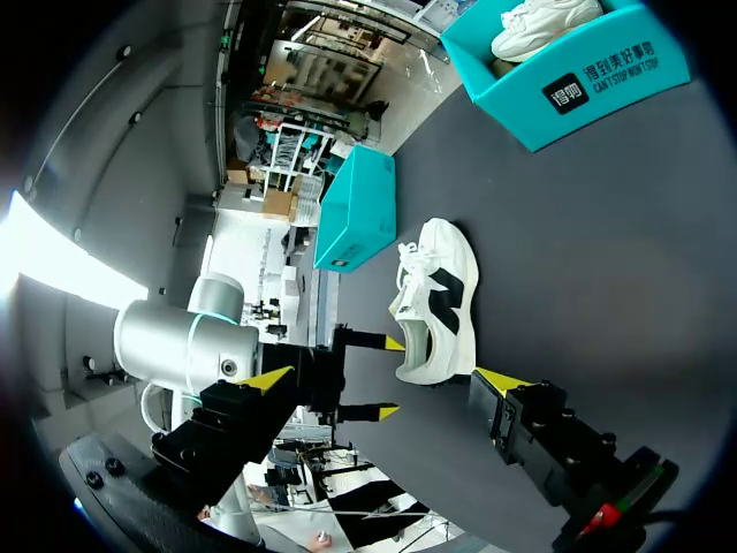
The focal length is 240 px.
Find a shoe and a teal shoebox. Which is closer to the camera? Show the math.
Shoe: pixel (439, 270), depth ≈ 38.0 cm
Teal shoebox: pixel (357, 227), depth ≈ 59.1 cm
Comparison: 38.0 < 59.1
Closer to the camera: shoe
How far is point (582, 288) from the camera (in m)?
0.221
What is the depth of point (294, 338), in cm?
214.9
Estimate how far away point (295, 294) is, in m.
2.085
